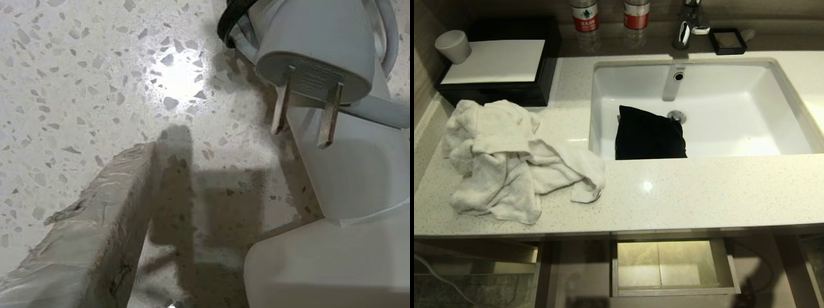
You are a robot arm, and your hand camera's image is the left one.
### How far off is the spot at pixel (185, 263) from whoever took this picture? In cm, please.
Looks like 17.2 cm.

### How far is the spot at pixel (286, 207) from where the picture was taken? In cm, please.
Depth: 16.5 cm.

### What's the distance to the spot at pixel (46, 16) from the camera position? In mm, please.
It's roughly 156 mm from the lens.

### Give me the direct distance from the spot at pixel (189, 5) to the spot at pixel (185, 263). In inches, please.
My estimate is 4.0 in.

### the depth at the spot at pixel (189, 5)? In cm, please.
It's 15.1 cm away.

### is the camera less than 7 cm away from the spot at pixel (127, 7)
No.

